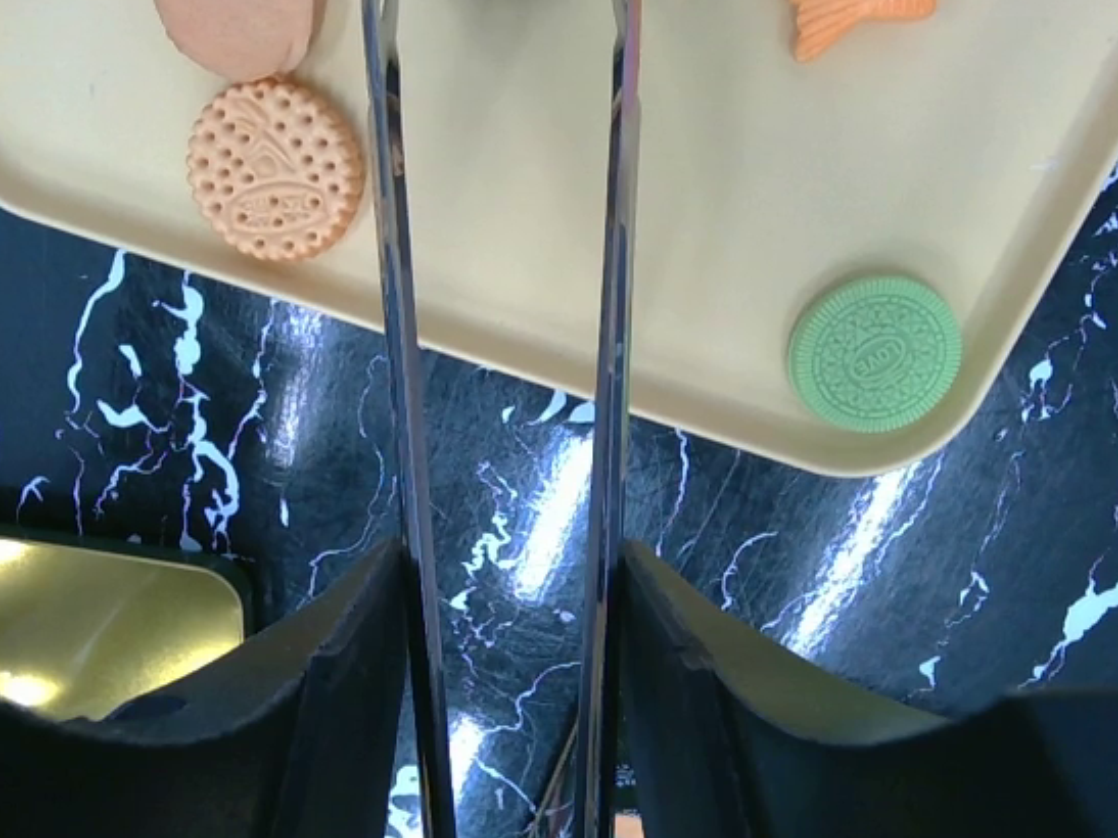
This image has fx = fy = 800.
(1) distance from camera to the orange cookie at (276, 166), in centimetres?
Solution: 21.5 centimetres.
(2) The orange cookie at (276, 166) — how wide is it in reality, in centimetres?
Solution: 4.8 centimetres.
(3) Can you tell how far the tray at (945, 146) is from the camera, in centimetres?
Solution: 20.5 centimetres.
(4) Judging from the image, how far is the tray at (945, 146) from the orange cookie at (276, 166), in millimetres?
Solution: 176 millimetres.
